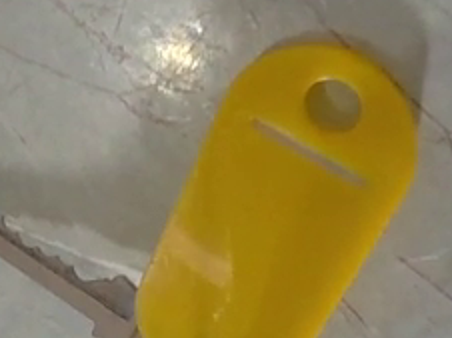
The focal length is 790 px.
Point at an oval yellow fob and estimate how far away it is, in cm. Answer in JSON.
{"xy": [299, 183], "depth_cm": 8.5}
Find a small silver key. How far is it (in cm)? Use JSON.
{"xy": [107, 301], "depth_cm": 11.4}
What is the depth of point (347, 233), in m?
0.086
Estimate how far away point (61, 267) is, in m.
0.115
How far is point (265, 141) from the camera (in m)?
0.085
